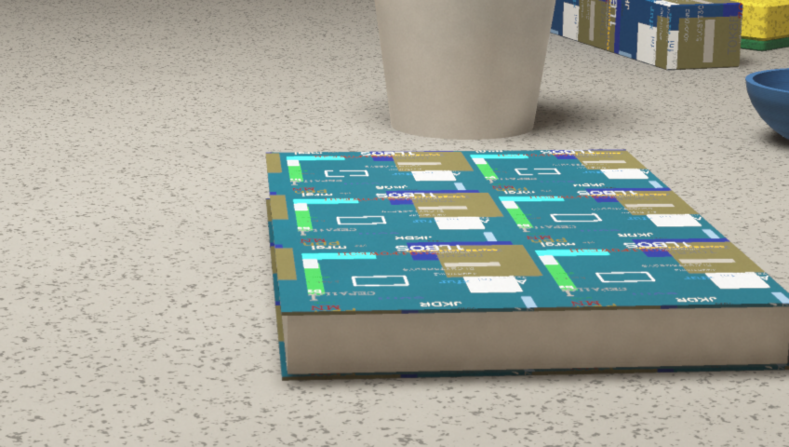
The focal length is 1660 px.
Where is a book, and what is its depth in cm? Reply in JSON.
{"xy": [506, 269], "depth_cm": 44.2}
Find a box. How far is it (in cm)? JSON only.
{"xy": [656, 30], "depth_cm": 90.4}
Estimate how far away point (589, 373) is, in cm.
41.5
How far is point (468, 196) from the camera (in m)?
0.525
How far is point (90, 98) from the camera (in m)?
0.793
